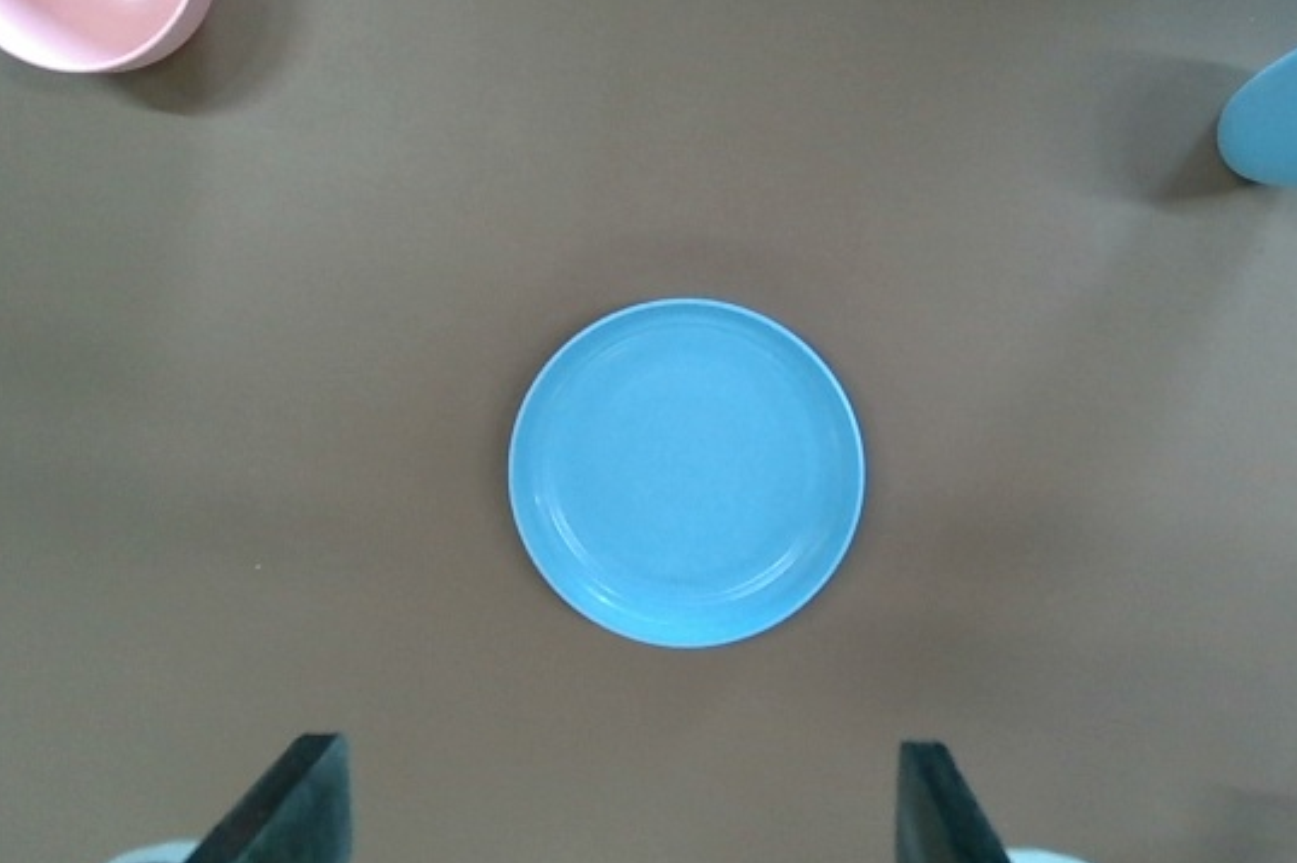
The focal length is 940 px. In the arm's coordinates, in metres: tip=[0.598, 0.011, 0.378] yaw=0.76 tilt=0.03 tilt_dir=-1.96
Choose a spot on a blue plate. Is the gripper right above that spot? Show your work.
Blue plate: pixel (683, 444)
Going straight down, the gripper lands at: (685, 443)
Error right in the image ~ -0.001 m
Error up in the image ~ 0.000 m
Image right, in the arm's axes = (cos(yaw), sin(yaw)) = (cos(0.76), sin(0.76)) = (0.725, 0.689)
Image up, in the arm's axes = (-sin(yaw), cos(yaw)) = (-0.689, 0.725)
Move = error right * image right + error up * image up = -0.001 * (0.725, 0.689) + 0.000 * (-0.689, 0.725) = (-0.001, -0.001) m
Goal = tip + move = (0.598, 0.011) + (-0.001, -0.001) = (0.597, 0.010) m
Length of the move = sqrt((-0.001)**2 + (-0.001)**2) = 0.001 m
Lined up (within 0.02 m)? 0.001 < 0.02, so yes
